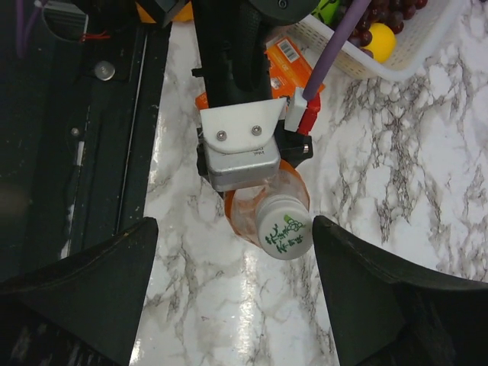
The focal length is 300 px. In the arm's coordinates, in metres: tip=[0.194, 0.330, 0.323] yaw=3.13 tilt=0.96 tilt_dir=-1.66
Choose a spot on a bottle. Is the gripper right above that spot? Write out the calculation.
Bottle: at (268, 213)
Going straight down, the gripper lands at: (227, 220)
Error right in the image ≈ 0.018 m
Error up in the image ≈ 0.005 m
Image right, in the arm's axes = (cos(yaw), sin(yaw)) = (cos(3.13), sin(3.13)) = (-1.000, 0.012)
Image up, in the arm's axes = (-sin(yaw), cos(yaw)) = (-0.012, -1.000)
Move = error right × image right + error up × image up = 0.018 × (-1.000, 0.012) + 0.005 × (-0.012, -1.000) = (-0.018, -0.005) m
New position = tip + move = (0.194, 0.330) + (-0.018, -0.005) = (0.176, 0.325) m
Length of the move = √((-0.018)² + (-0.005)²) = 0.019 m
Lined up (within 0.02 m)? 0.019 < 0.02, so yes
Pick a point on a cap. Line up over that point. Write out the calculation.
Cap: at (284, 220)
Going straight down, the gripper lands at: (227, 220)
Error right in the image ≈ 0.025 m
Error up in the image ≈ 0.001 m
Image right, in the arm's axes = (cos(yaw), sin(yaw)) = (cos(3.13), sin(3.13)) = (-1.000, 0.012)
Image up, in the arm's axes = (-sin(yaw), cos(yaw)) = (-0.012, -1.000)
Move = error right × image right + error up × image up = 0.025 × (-1.000, 0.012) + 0.001 × (-0.012, -1.000) = (-0.025, -0.001) m
New position = tip + move = (0.194, 0.330) + (-0.025, -0.001) = (0.169, 0.329) m
Length of the move = √((-0.025)² + (-0.001)²) = 0.025 m
Lined up before the move (within 0.02 m)? 0.025 ≥ 0.02, so no
